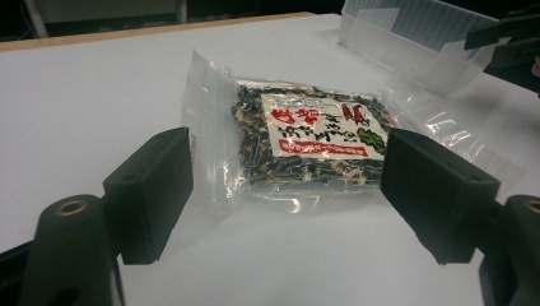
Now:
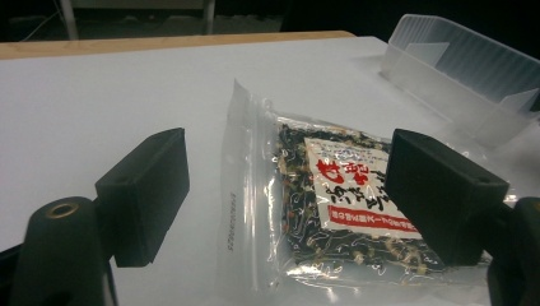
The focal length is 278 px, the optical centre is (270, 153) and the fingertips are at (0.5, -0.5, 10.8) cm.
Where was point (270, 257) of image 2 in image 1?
[228, 180]
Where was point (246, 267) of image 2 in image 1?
[206, 187]
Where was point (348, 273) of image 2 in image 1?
[296, 187]
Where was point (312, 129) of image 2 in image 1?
[268, 87]
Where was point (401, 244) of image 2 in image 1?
[345, 164]
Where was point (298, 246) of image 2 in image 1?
[253, 171]
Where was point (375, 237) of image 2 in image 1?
[321, 160]
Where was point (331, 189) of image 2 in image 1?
[283, 128]
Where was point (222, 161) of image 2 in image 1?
[182, 112]
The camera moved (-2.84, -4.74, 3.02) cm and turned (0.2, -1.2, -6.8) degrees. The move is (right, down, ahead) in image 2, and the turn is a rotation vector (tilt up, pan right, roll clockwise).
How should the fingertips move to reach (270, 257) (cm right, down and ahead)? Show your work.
Match in image 1: (228, 180)
Lens distortion: small
With the camera's turn undone = (228, 180) rotated by (-0.2, 1.2, 6.8) degrees = (231, 176)
Disparity in y = 176 - 257 = -81 px
Pixels from centre = 176 - 153 = 23 px
Depth = (focal length × move down - pixels from centre × move ahead) / disparity = (278 × (-4.74) - 23 × 3.02) / (-81) = (-1317.72 - 69.46) / (-81) = -1387.18 / (-81) = 17.1 cm
Right of the camera = (x - centre x) × depth / focal length = (270 - 270) × 17.1 / 278 = 0.0 cm
Down from the camera = (y - centre y) × depth / focal length = (257 - 153) × 17.1 / 278 = 6.4 cm
Offset = (right, down, depth) - fingertips = (0.0, 6.4, 17.1) - (0.5, -0.5, 10.8) = (-0.5, 6.9, 6.3) cm
Would closing now pinch that exact spot? no
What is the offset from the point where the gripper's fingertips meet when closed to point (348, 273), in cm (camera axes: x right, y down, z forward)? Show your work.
Match in image 1: (296, 187)
Lens distortion: small
With the camera's turn undone = (296, 187) rotated by (-0.2, 1.2, 6.8) degrees = (298, 191)
Disparity in y = 191 - 273 = -82 px
Pixels from centre = 191 - 153 = 38 px
Depth = (focal length × move down - pixels from centre × move ahead) / disparity = (278 × (-4.74) - 38 × 3.02) / (-82) = (-1317.72 - 114.76) / (-82) = -1432.48 / (-82) = 17.5 cm
Right of the camera = (x - centre x) × depth / focal length = (348 - 270) × 17.5 / 278 = 4.9 cm
Down from the camera = (y - centre y) × depth / focal length = (273 - 153) × 17.5 / 278 = 7.6 cm
Offset = (right, down, depth) - fingertips = (4.9, 7.6, 17.5) - (0.5, -0.5, 10.8) = (4.4, 8.1, 6.7) cm
Would closing now pinch that exact spot? no
